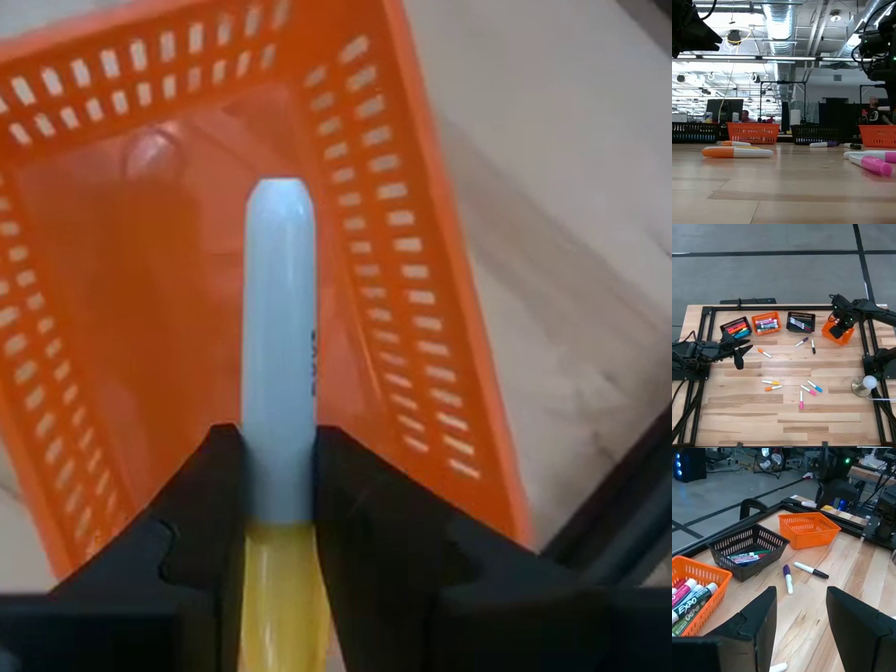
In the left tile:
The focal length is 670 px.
The estimated depth of the empty orange basket near column 85, row 404 from the camera is 189 mm.
Along the camera's viewing axis, the spot at column 279, row 444 is 98 mm out.
From the lens, the spot at column 19, row 359 is about 148 mm away.
Looking through the camera, the yellow cap near column 283, row 603 is about 101 mm away.
The distance from the camera to the spot at column 594, row 353 exceeds that to the spot at column 450, row 470 by 45 mm.
